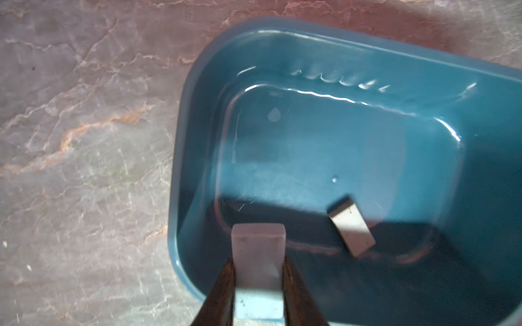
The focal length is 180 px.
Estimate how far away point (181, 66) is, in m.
0.154
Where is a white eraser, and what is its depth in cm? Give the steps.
Pixel: (347, 218)
Endpoints: (339, 205), (365, 251)
Apparent size = √((365 − 339)² + (251 − 205)²) = 53 px
Physical size ≈ 4.8 cm
Distance = focal length × physical size ÷ apparent size = 180 × 4.8 ÷ 53 = 16.3 cm
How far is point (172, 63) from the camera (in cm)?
15.3
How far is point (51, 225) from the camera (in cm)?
17.2
